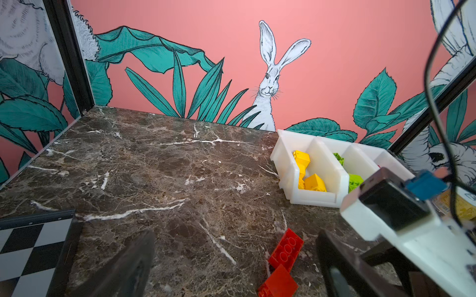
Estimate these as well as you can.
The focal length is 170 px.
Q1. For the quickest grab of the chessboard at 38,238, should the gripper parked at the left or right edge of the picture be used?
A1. left

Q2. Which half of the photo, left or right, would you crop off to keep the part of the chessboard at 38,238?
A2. right

